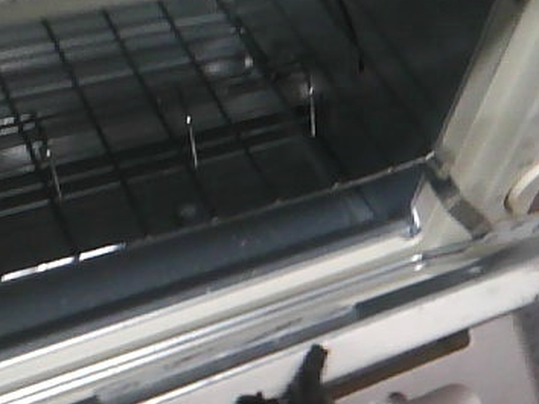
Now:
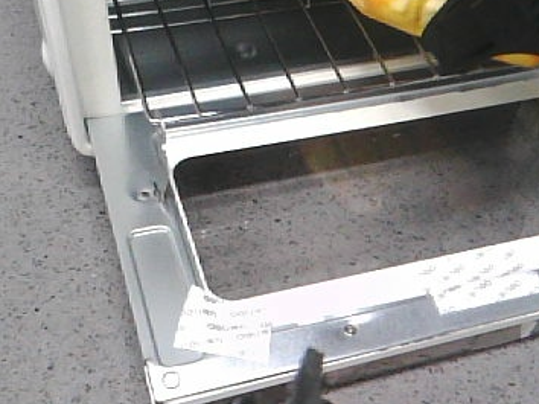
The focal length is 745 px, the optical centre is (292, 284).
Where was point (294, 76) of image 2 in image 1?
[27, 360]
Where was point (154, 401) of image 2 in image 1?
out of view
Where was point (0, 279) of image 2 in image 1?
out of view
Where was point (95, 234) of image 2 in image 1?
out of view
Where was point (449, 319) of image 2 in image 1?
out of view
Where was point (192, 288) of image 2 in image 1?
out of view
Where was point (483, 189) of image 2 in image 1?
out of view
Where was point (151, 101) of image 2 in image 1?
out of view
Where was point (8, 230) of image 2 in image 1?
out of view
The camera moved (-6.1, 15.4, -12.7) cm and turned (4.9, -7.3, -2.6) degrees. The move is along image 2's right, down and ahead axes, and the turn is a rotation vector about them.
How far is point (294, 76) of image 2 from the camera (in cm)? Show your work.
In image 1: (27, 360)
Lens distortion: small
With the camera's turn undone = (27, 360) rotated by (-4.9, 7.3, 2.6) degrees = (123, 411)
Disparity in y = 411 − 76 = 335 px
Pixels from centre = 411 − 284 = 127 px
Depth = (focal length × move down − pixels from centre × move ahead) ÷ disparity = (745 × 15.4 − 127 × (-12.7)) ÷ 335 = (11473 − (-1612.9)) ÷ 335 = 13085.9 ÷ 335 = 39.1 cm
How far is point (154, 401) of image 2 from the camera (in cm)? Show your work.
In image 1: out of view, so can't triangulate
Depth by eye ≈ 27.9 cm
